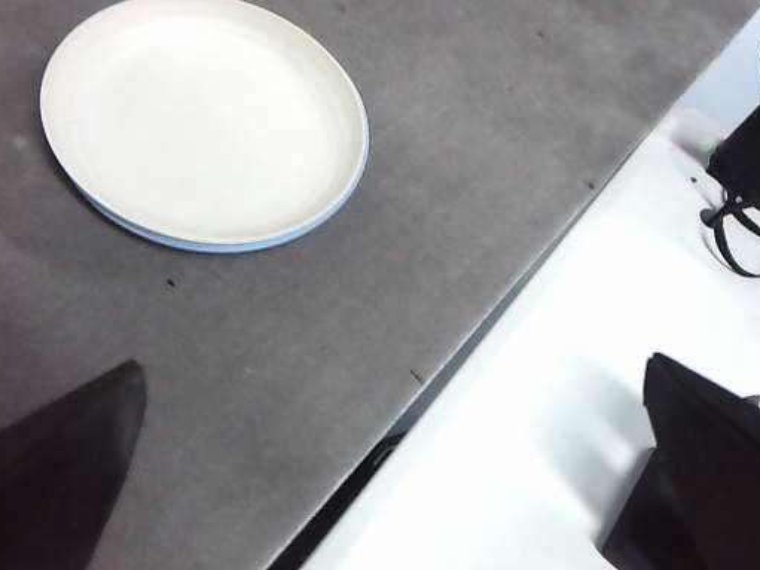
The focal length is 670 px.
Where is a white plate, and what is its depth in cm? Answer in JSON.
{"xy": [210, 127], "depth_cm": 46.1}
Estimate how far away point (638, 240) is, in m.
0.51
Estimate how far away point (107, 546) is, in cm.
32.8
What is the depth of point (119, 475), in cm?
11.3
